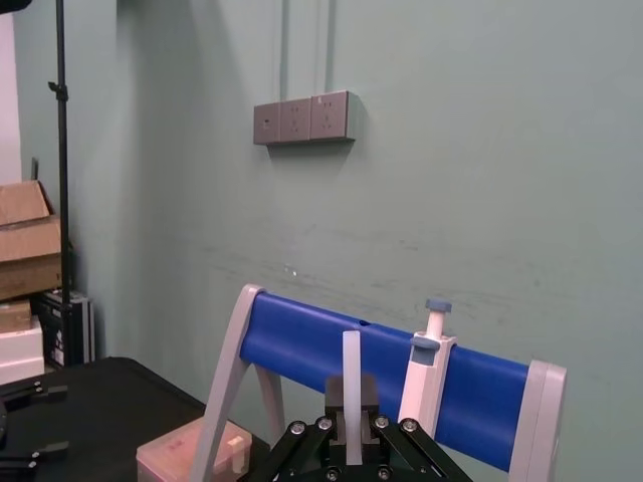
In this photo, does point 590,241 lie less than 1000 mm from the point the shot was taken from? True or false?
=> true
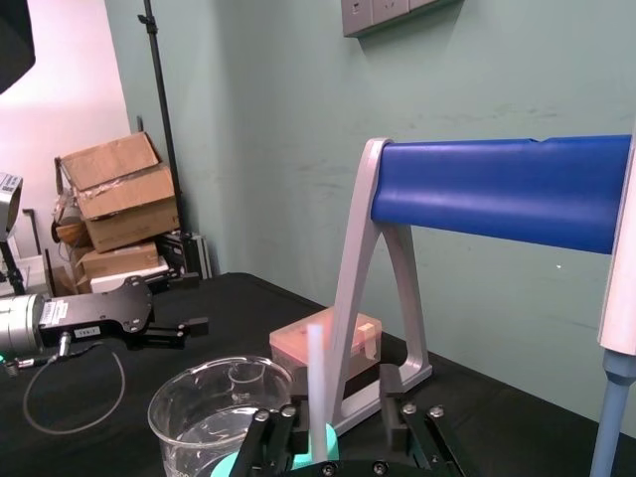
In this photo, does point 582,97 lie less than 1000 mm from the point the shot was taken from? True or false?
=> true
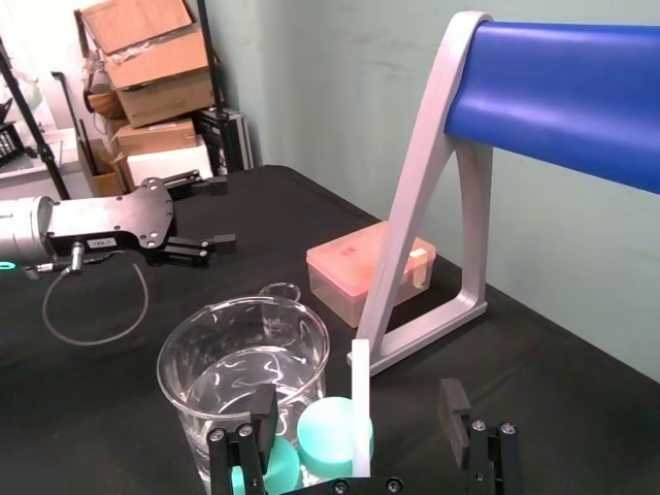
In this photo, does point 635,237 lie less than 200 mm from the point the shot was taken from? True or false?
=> false
